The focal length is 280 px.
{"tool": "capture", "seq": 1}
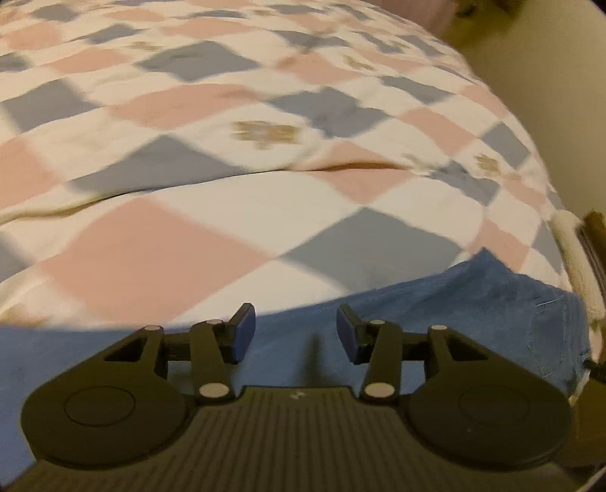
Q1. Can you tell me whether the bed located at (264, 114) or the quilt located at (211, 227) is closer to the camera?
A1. the quilt

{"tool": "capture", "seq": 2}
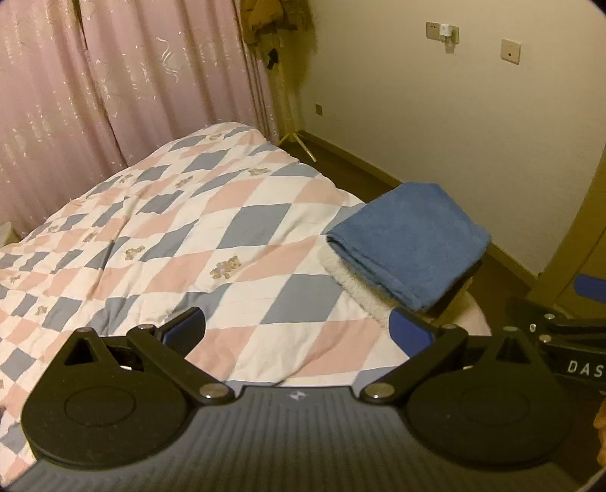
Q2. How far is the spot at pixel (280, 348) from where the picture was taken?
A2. 50.4 cm

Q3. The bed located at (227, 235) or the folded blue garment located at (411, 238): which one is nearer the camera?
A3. the folded blue garment

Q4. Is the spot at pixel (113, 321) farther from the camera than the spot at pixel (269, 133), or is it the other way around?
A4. the spot at pixel (269, 133)

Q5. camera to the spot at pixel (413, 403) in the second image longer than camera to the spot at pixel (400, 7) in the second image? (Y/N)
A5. N

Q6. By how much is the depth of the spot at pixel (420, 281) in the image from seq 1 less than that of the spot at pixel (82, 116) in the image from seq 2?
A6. 100.9 cm

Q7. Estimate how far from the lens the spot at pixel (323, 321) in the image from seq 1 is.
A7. 20.8 cm

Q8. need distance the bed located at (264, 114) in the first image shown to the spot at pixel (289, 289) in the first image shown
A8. 22.8 cm

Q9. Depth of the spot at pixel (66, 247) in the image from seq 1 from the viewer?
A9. 19.0 cm

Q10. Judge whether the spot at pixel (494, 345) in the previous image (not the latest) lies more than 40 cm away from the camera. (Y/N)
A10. N

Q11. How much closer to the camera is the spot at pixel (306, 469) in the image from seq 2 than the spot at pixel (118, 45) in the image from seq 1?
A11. 31.4 cm

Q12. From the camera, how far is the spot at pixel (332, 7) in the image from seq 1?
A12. 67.7 cm

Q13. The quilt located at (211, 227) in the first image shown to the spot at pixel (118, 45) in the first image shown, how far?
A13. 45.9 cm

